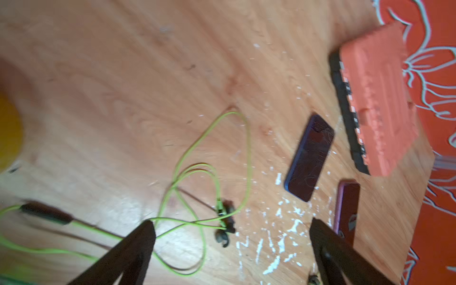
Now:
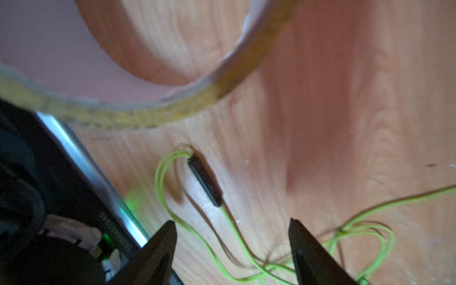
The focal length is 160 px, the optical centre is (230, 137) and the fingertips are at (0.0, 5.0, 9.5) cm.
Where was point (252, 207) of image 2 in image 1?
[100, 208]
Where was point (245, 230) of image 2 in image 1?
[107, 225]
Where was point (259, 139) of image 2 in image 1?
[70, 168]
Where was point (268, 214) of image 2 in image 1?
[115, 205]
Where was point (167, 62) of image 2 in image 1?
out of view
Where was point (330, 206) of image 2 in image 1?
[154, 174]
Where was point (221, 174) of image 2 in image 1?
[61, 203]
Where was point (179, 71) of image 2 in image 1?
out of view
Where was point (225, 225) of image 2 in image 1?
[89, 232]
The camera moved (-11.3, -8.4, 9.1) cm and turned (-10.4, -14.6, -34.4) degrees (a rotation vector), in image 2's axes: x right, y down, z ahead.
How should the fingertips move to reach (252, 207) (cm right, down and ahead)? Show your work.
In image 1: (100, 208)
Lens distortion: small
Without the rotation = (100, 208) rotated by (10.4, 14.6, 34.4) degrees = (151, 110)
Parallax in x = 151 - 252 = -101 px
Pixels from centre = 151 - 230 = -79 px
Depth = (focal length * move right - pixels from centre * move ahead) / parallax = (160 * (-11.3) - (-79) * 9.1) / (-101) = (-1808 - (-718.9)) / (-101) = -1089.1 / (-101) = 10.8 cm
Right of the camera ~ 1.5 cm
Down from the camera ~ 4.4 cm
From the fingertips = (right, down, depth) - fingertips = (1.5, 4.4, 10.8) - (0.0, 5.0, 9.5) = (1.5, -0.6, 1.3) cm
If I closed now, would that point be between the fingertips? maybe
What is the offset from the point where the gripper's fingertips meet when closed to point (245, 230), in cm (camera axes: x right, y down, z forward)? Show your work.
In image 1: (107, 225)
Lens distortion: small
Without the rotation = (107, 225) rotated by (10.4, 14.6, 34.4) degrees = (150, 125)
Parallax in y = 125 - 230 = -105 px
Pixels from centre = 125 - 137 = -12 px
Depth = (focal length * move down - pixels from centre * move ahead) / parallax = (160 * (-8.4) - (-12) * 9.1) / (-105) = (-1344 - (-109.2)) / (-105) = -1234.8 / (-105) = 11.8 cm
Right of the camera ~ 1.1 cm
Down from the camera ~ 6.4 cm
From the fingertips = (right, down, depth) - fingertips = (1.1, 6.4, 11.8) - (0.0, 5.0, 9.5) = (1.1, 1.4, 2.3) cm
If I closed now, would that point be between the fingertips? no
